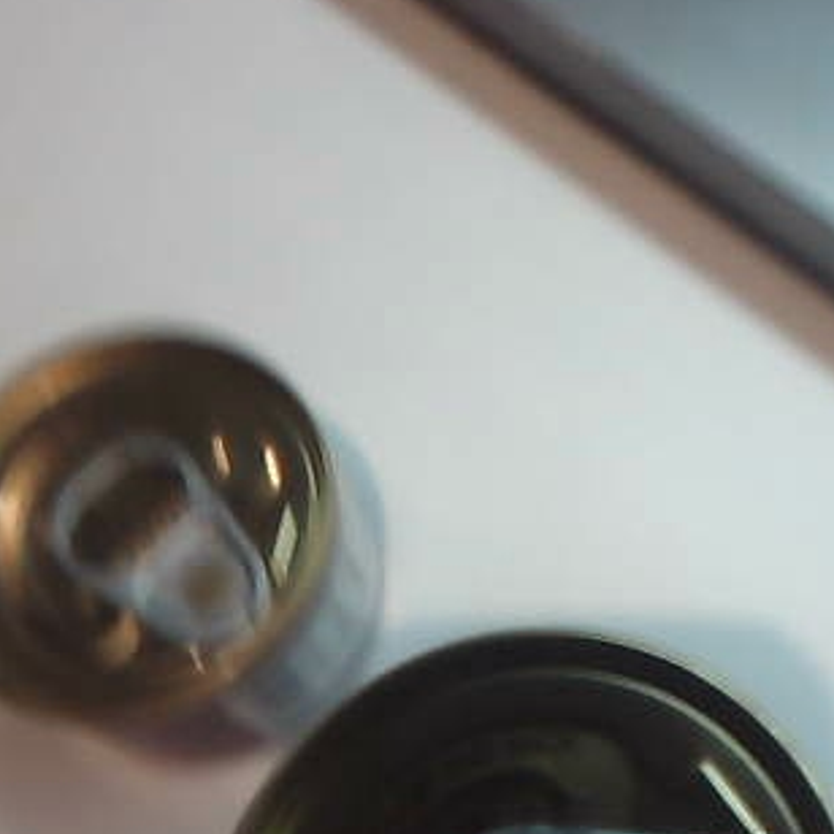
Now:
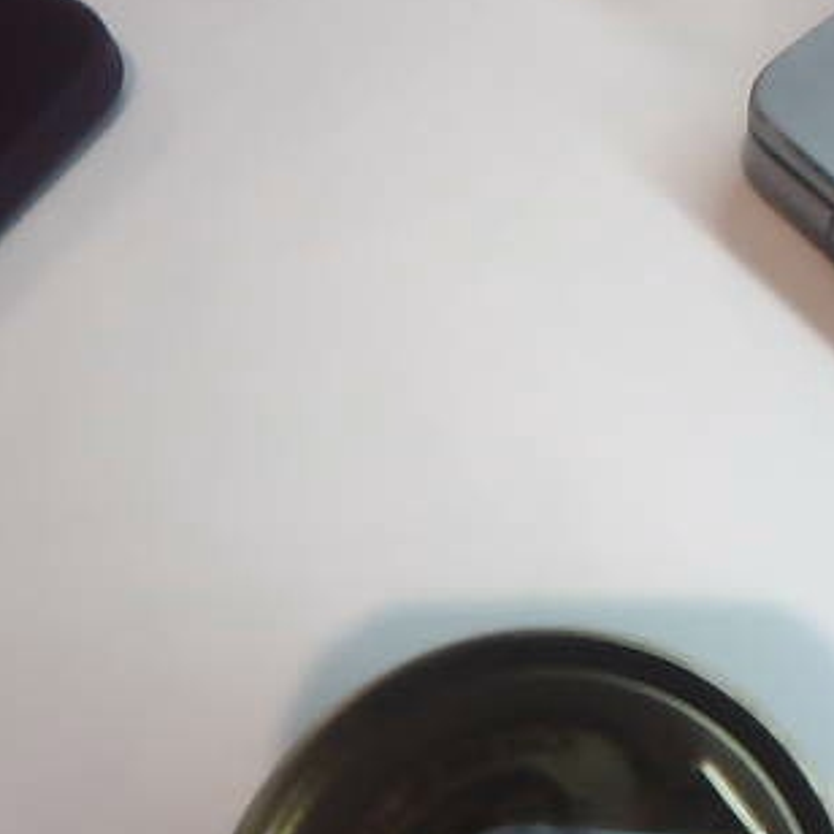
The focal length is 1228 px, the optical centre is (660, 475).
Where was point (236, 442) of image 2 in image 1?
out of view
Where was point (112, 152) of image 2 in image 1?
out of view
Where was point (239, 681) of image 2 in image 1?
out of view
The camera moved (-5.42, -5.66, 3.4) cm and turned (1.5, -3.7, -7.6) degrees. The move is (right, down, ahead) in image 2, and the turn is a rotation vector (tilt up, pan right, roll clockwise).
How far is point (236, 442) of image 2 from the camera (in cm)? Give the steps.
In image 1: out of view, so can't triangulate
Estimated depth ≈ 20.5 cm
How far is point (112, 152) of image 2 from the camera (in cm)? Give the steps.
In image 1: out of view, so can't triangulate
Estimated depth ≈ 23.0 cm
